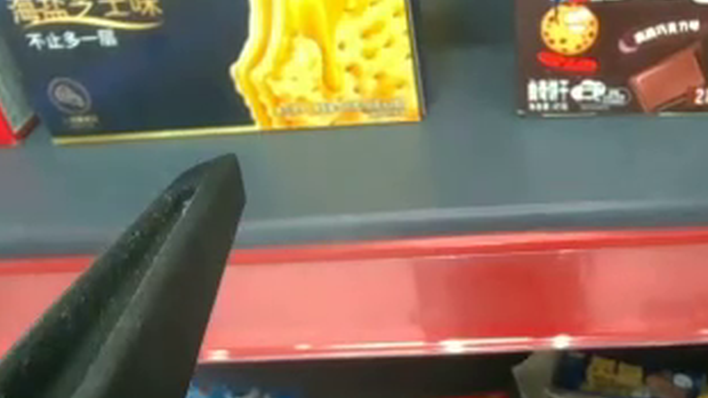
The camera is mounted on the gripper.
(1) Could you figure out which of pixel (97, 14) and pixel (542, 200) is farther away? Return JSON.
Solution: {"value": "pixel (97, 14)"}
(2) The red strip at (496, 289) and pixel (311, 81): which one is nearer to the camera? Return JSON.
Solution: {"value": "red strip at (496, 289)"}
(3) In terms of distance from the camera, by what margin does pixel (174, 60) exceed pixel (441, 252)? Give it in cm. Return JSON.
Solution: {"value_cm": 5.7}
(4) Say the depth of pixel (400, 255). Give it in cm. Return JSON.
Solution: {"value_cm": 26.2}
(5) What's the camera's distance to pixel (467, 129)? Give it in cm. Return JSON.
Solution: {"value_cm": 31.0}
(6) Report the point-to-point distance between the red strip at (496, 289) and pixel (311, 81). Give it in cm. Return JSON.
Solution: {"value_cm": 11.7}
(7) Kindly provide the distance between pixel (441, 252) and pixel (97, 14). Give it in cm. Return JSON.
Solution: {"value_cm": 16.3}
